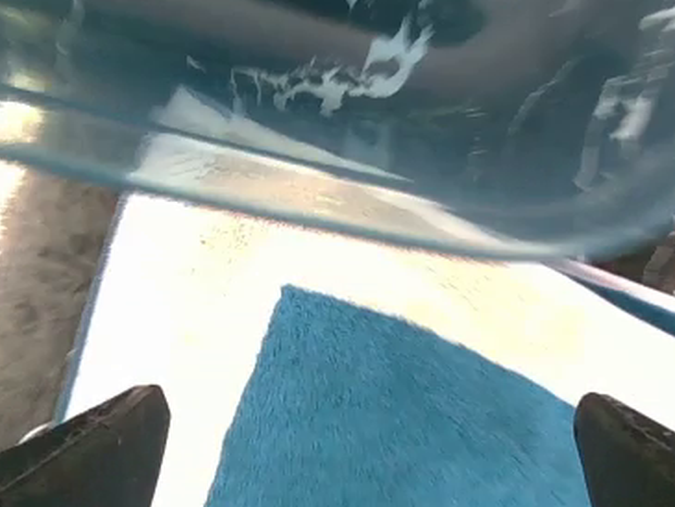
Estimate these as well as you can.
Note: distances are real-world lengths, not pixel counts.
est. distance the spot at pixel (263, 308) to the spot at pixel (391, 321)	4.5 cm
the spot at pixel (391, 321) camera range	25.4 cm
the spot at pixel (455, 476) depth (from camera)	27.3 cm
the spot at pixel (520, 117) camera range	24.5 cm
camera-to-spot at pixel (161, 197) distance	22.9 cm
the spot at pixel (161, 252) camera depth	23.3 cm
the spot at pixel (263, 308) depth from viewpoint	24.4 cm
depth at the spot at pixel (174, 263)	23.4 cm
